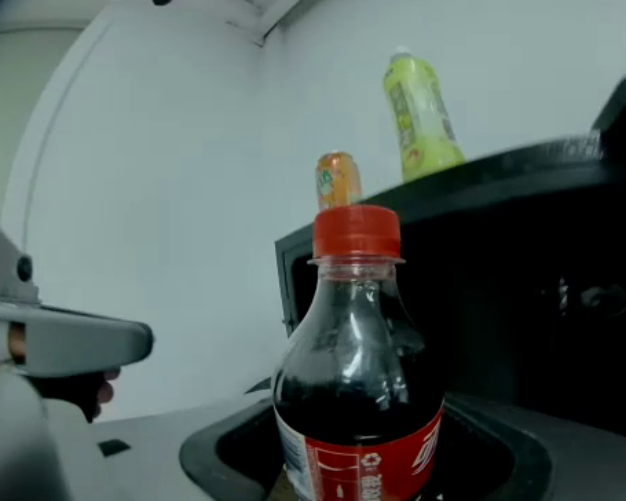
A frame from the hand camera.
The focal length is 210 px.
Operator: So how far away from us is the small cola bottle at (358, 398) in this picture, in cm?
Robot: The depth is 5.1 cm.
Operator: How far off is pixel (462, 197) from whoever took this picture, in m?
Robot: That's 0.112 m.
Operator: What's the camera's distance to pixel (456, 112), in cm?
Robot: That's 44.2 cm.
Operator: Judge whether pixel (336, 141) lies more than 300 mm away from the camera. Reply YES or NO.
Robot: YES
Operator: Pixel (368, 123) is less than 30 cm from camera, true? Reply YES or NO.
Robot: NO
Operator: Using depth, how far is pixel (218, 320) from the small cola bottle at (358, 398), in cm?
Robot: Around 85.3 cm.
